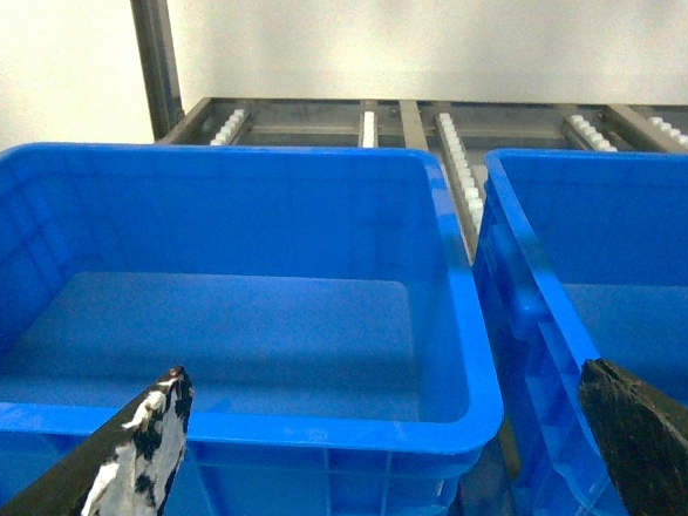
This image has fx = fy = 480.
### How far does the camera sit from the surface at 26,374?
44.3 cm.

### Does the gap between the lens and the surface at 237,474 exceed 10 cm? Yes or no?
Yes.

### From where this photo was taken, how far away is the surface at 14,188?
46.9 cm.

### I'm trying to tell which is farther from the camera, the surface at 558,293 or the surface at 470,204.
The surface at 470,204.

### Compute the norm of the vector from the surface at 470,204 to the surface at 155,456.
71.9 cm.

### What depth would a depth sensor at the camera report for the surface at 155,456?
8.3 cm.

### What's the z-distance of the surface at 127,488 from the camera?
7.5 cm.

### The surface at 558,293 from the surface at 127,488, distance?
26.5 cm.

